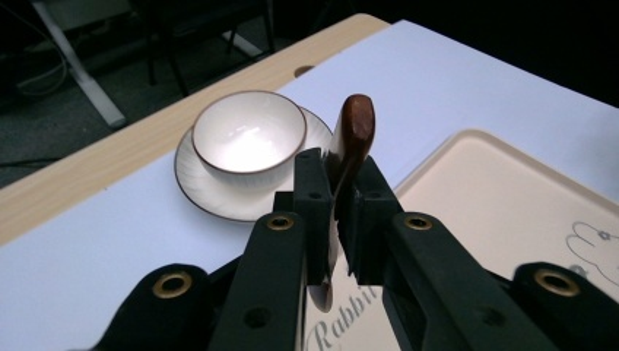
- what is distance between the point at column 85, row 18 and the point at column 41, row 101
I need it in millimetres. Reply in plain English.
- approx 432 mm
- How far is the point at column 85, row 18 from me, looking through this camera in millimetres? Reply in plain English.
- Around 1315 mm.
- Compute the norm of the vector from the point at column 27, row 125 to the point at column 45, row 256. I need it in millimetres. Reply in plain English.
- Straight line: 1404 mm.
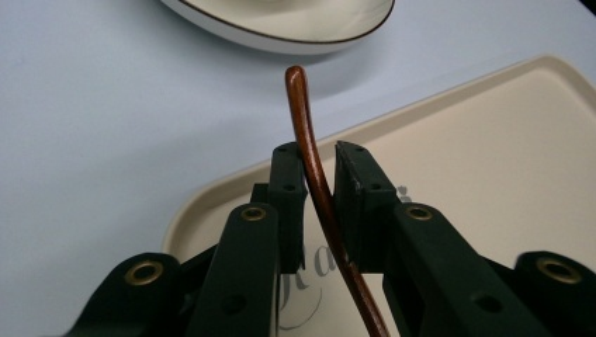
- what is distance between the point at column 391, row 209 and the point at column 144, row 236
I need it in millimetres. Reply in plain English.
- approx 101 mm
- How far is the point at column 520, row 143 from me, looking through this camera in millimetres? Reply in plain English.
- Around 224 mm.
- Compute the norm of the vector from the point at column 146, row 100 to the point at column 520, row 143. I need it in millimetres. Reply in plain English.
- Straight line: 252 mm.
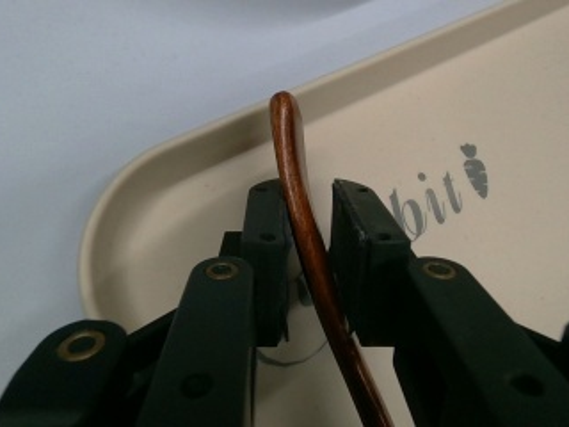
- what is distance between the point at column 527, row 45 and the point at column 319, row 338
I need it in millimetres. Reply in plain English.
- approx 149 mm
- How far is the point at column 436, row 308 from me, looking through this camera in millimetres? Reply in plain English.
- Around 63 mm.
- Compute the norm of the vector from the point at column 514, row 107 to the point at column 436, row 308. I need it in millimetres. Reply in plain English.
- Straight line: 121 mm.
